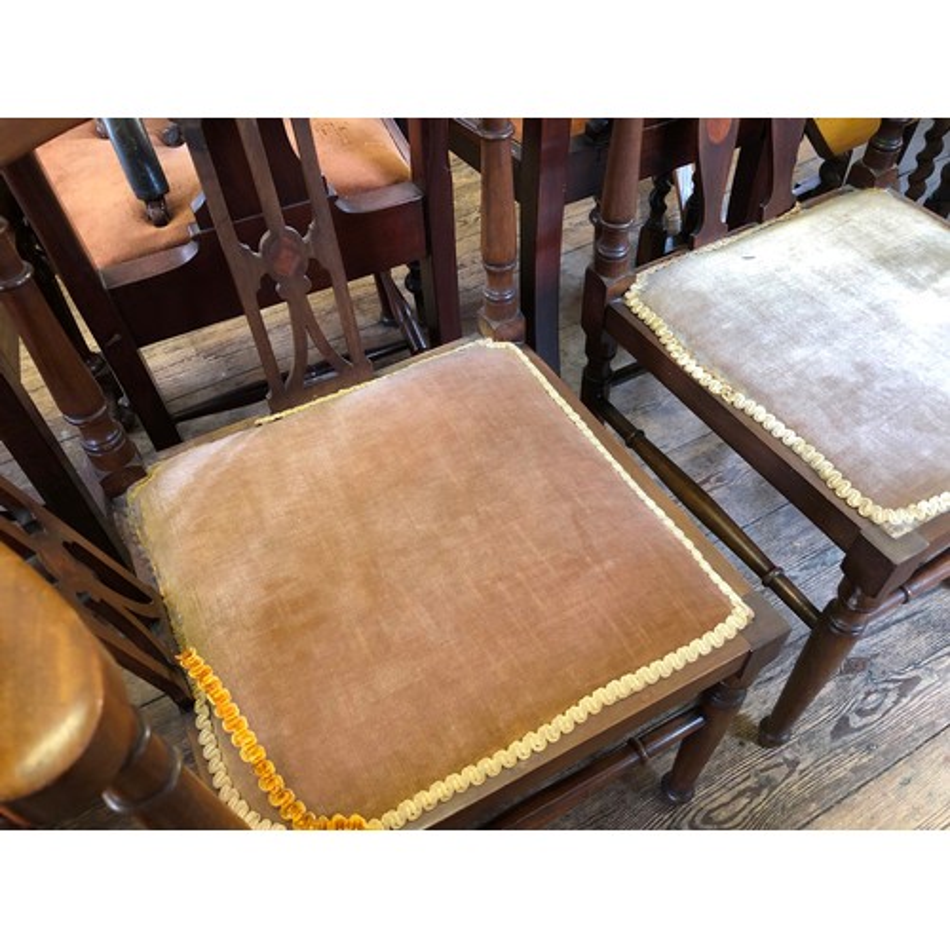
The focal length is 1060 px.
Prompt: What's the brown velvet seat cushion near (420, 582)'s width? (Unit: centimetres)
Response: Around 42.9 centimetres.

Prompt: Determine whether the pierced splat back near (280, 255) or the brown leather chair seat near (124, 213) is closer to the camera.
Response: The pierced splat back.

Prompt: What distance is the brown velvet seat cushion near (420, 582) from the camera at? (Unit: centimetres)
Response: Around 82.6 centimetres.

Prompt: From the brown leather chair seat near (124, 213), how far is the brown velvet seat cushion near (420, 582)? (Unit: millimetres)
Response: Around 548 millimetres.

